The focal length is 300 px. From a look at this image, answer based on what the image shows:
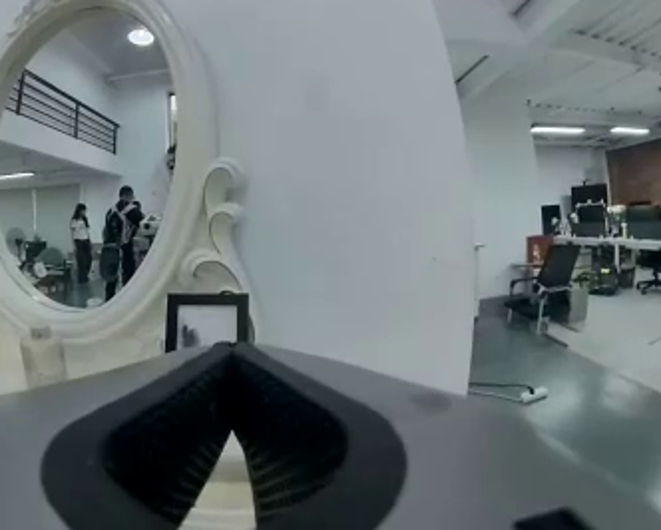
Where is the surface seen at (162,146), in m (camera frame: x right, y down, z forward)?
(-0.256, -0.181, 0.391)

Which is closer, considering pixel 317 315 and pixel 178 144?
pixel 178 144

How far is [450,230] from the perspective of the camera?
492 millimetres

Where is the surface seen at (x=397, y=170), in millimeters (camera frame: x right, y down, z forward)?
(106, -140, 461)

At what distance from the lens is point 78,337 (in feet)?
1.211

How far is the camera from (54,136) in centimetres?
35.9

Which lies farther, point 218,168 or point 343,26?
point 343,26

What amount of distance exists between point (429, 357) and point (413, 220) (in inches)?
8.72

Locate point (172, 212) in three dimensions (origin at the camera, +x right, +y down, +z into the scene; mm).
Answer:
(-214, -68, 368)

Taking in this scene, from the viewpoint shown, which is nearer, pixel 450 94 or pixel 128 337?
pixel 128 337

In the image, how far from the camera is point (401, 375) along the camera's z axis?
0.503m

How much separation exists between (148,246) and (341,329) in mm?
323

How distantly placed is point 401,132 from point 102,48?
1.803 feet

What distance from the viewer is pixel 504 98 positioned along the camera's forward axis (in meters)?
3.620

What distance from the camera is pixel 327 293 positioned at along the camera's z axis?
460 millimetres

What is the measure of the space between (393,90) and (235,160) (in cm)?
27.7

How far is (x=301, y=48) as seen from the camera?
1.324 ft

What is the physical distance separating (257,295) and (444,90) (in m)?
0.450

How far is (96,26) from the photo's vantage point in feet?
1.059

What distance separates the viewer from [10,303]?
342 millimetres

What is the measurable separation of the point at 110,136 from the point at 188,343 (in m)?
0.368
